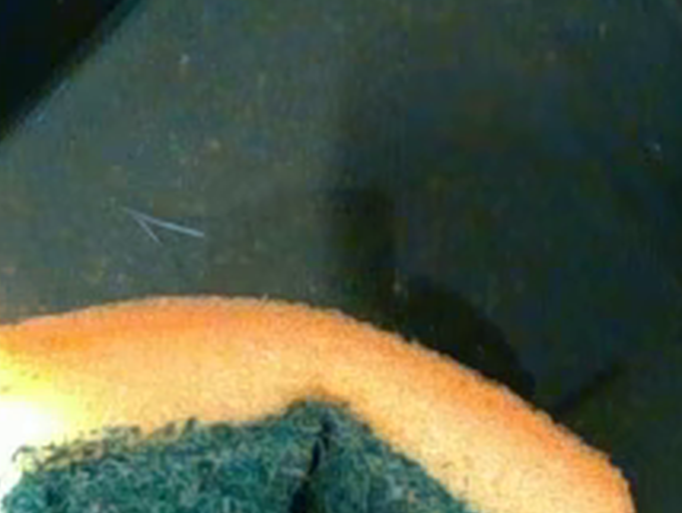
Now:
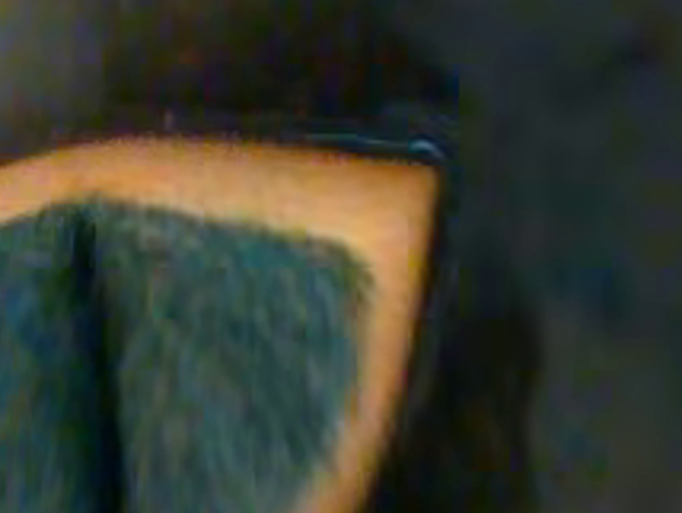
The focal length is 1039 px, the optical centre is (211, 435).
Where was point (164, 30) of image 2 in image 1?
[412, 255]
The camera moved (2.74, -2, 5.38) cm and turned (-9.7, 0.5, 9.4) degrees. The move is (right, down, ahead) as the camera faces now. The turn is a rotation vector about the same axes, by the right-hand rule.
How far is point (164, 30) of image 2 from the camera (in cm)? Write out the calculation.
In image 1: (412, 255)
Lens distortion: small
With the camera's turn undone = (412, 255) rotated by (9.7, -0.5, -9.4) degrees = (364, 36)
Parallax in x = 364 − 164 = 200 px
Pixels from centre = 364 − 211 = 153 px
Depth = (focal length × move right − pixels from centre × move ahead) ÷ parallax = (1039 × 2.74 − 153 × 5.38) ÷ 200 = (2846.86 − 823.14) ÷ 200 = 2023.72 ÷ 200 = 10.1 cm
